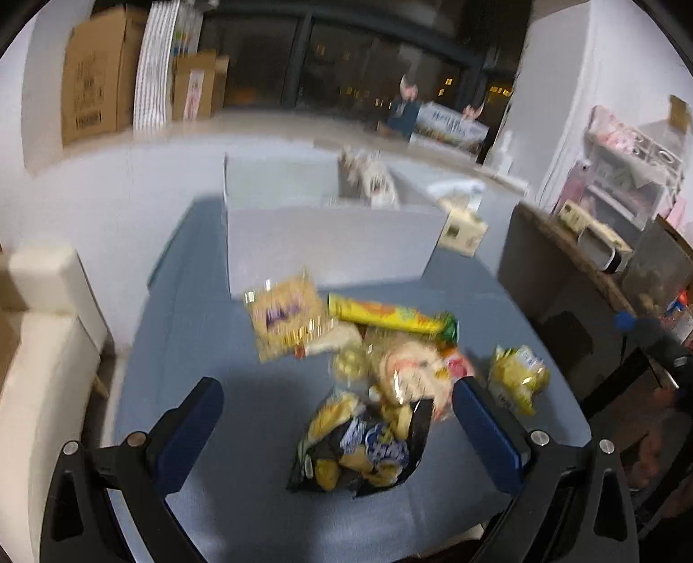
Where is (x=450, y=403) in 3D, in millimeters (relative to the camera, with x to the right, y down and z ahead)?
(98, 113, 229)

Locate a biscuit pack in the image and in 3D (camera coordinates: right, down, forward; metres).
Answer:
(286, 319), at (-0.060, 0.038, 0.270)

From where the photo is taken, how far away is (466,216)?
0.503 m

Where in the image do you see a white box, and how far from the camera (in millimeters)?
[336,242], 317 millimeters

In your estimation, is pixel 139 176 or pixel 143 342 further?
pixel 139 176

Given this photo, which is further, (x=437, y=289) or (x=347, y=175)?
(x=347, y=175)

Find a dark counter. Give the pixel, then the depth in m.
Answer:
(570, 274), 1.018 m

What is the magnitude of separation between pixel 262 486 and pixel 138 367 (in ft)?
0.546

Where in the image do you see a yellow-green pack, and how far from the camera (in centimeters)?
(390, 317), 29.2 centimeters

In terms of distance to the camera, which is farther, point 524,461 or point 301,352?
point 301,352

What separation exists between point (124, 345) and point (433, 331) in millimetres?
979

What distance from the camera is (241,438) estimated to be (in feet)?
0.627

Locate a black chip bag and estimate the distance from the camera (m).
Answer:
(363, 450), 0.163 m

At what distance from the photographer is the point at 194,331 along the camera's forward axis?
0.260 meters

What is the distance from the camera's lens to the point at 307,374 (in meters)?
0.257

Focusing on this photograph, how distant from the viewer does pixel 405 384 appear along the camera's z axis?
8.82 inches

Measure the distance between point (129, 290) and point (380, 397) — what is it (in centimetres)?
73.3

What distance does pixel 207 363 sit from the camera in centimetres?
23.7

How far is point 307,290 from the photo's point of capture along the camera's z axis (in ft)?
0.974

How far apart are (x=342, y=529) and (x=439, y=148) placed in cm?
102.8

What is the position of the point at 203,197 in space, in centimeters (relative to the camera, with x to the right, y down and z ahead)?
(-29.4, -17.9, 50.5)

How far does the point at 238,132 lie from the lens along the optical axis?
49.5 cm

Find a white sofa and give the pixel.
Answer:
(42, 346)
